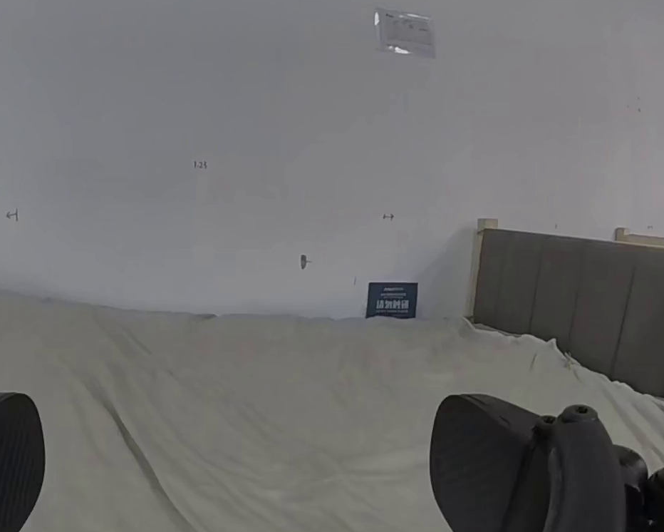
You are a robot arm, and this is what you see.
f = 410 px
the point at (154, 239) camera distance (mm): 1154
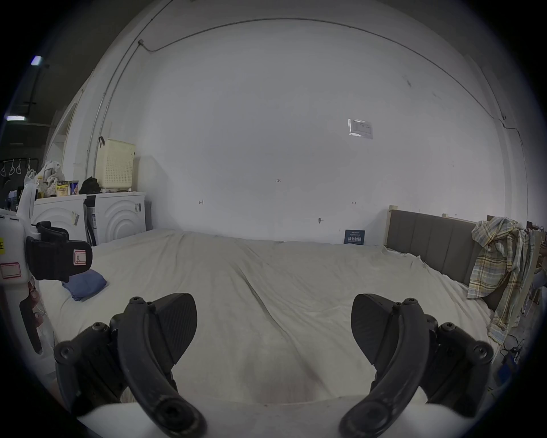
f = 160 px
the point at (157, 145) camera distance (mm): 1257
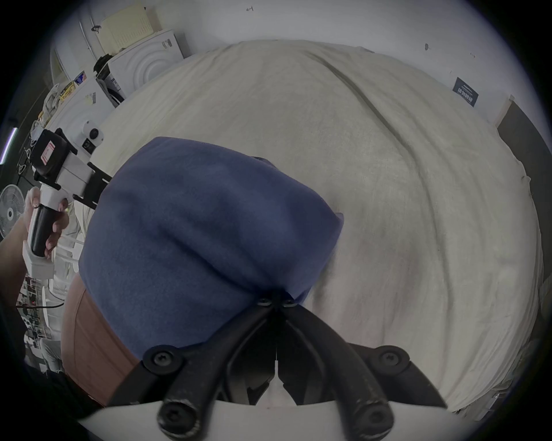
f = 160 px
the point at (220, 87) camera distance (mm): 215
